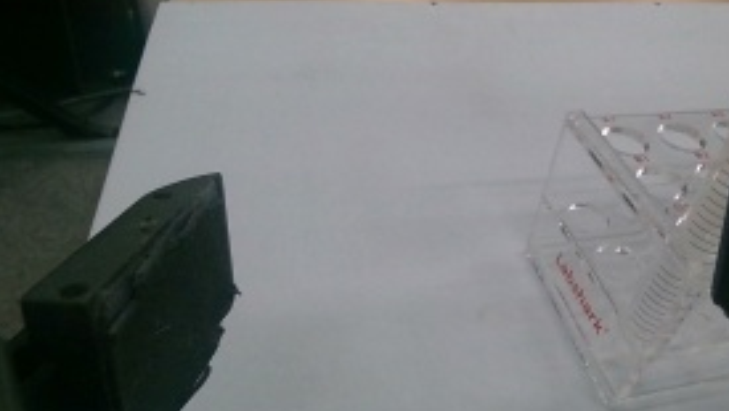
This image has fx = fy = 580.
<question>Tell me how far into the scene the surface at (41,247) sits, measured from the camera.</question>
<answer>It's about 116.3 cm away.</answer>
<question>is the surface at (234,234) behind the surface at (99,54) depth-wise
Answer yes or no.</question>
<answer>no</answer>
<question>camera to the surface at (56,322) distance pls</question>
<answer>It's 6.5 cm away.</answer>
